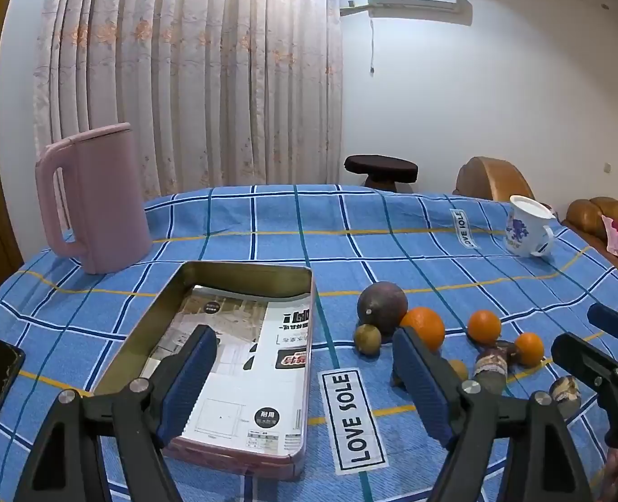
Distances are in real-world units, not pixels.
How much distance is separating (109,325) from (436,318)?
346mm

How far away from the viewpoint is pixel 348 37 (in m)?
2.081

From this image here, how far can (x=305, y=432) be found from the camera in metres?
0.132

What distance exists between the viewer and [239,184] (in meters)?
1.466

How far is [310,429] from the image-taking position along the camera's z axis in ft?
0.573

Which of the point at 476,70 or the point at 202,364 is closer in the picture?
the point at 202,364

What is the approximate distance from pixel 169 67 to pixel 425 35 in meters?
2.255

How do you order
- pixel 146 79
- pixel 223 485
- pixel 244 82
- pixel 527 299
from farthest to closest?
pixel 244 82 → pixel 146 79 → pixel 527 299 → pixel 223 485

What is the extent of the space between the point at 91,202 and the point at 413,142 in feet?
8.642

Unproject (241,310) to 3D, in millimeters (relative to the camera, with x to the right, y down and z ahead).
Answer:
(-73, 65, 291)

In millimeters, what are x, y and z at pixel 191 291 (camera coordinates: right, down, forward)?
(-139, 48, 304)

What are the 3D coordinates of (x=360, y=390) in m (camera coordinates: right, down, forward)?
(0.043, 0.115, 0.206)

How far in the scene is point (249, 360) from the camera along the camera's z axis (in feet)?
0.761

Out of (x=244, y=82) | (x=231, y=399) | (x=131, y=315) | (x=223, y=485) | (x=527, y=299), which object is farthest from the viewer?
(x=244, y=82)

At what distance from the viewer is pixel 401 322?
0.242 metres

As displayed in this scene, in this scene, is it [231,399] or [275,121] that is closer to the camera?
[231,399]

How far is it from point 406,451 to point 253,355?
0.513ft

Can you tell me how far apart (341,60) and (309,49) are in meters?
0.579

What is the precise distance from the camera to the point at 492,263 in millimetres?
396

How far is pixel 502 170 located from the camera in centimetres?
124.7

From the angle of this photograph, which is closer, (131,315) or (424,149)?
(131,315)

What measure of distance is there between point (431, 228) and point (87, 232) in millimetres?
569

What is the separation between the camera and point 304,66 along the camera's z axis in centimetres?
179.1
